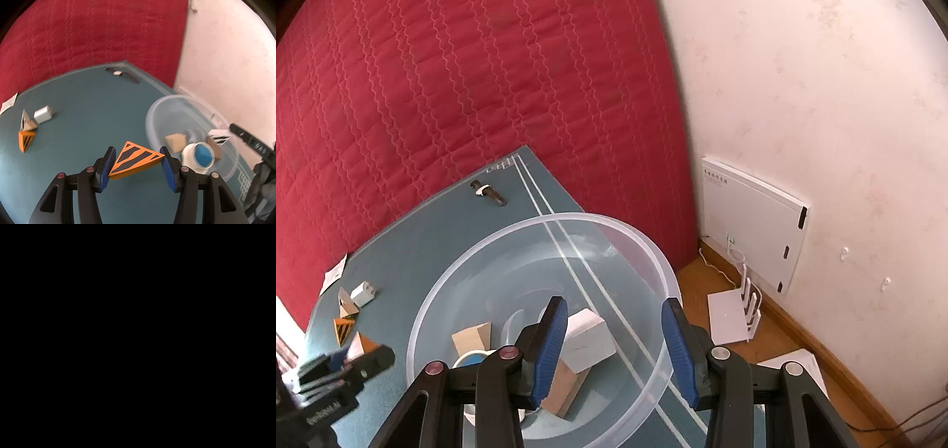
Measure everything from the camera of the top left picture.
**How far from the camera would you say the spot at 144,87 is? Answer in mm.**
326

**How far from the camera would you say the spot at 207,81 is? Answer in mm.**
620

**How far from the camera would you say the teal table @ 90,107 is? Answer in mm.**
240

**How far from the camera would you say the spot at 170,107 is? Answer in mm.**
247

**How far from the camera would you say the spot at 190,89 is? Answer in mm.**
781

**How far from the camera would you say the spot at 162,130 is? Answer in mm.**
211

